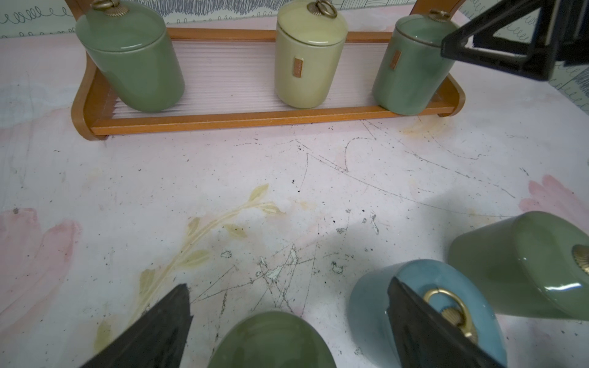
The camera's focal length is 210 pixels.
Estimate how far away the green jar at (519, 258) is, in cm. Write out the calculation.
Physical span ≈ 8.1 cm
Edges: (516, 315), (522, 214)
Apparent span = √((522 − 516)² + (315 − 214)²) = 101 px
Depth = focal length × physical span ÷ apparent span = 210 × 8.1 ÷ 101 = 16.8 cm
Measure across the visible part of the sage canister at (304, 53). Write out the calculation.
Physical span ≈ 7.3 cm
Edges: (275, 51), (339, 56)
Apparent span = √((339 − 275)² + (56 − 51)²) = 64 px
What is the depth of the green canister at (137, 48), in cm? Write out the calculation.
Physical span ≈ 7.4 cm
Edges: (102, 73), (166, 29)
Apparent span = √((166 − 102)² + (73 − 29)²) = 78 px
Depth = focal length × physical span ÷ apparent span = 210 × 7.4 ÷ 78 = 19.9 cm
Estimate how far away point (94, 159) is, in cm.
23.1
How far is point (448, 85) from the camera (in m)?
0.313
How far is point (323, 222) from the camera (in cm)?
23.0
